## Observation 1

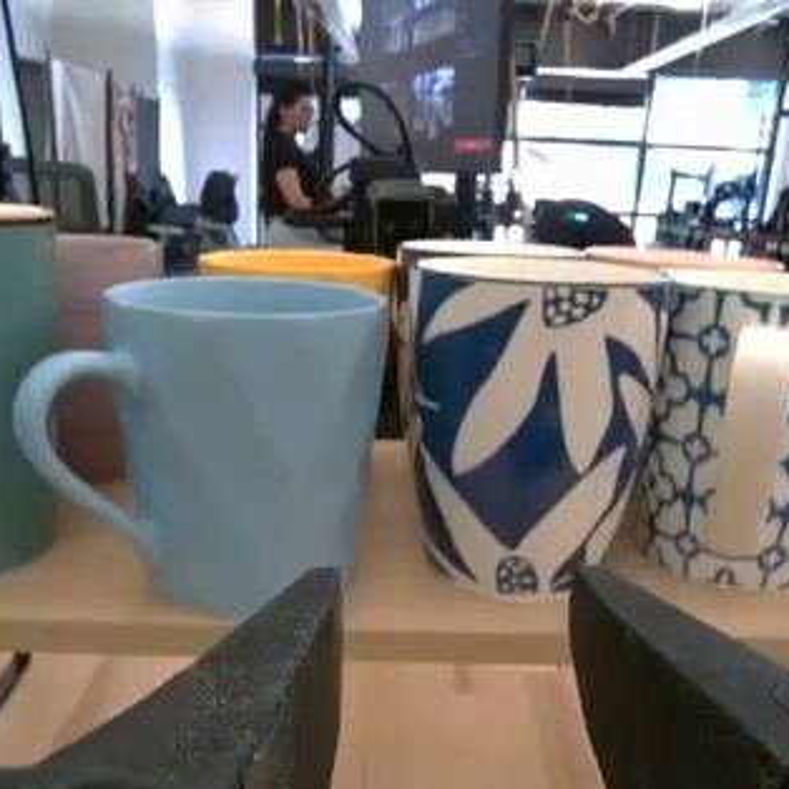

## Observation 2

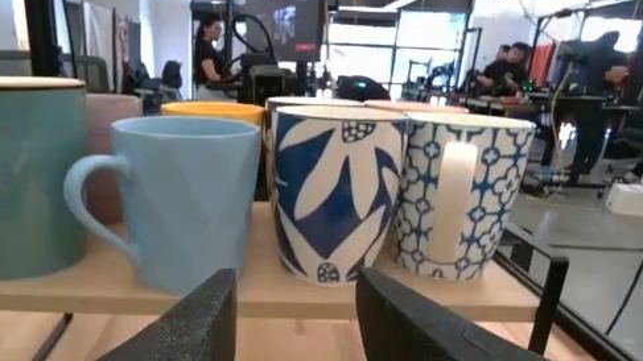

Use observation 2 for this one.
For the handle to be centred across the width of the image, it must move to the left.
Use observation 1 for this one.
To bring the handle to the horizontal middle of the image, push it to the left.
